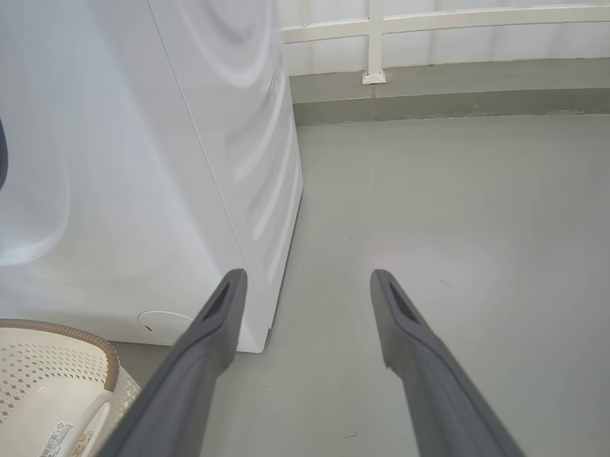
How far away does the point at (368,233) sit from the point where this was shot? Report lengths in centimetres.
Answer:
66.5
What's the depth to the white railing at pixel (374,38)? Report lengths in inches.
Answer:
39.5
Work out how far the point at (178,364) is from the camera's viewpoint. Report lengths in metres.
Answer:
0.067
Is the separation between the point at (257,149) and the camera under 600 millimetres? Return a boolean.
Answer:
true
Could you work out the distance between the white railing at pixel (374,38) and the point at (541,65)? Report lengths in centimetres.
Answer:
54.6
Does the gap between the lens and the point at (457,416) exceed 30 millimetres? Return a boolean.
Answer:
true
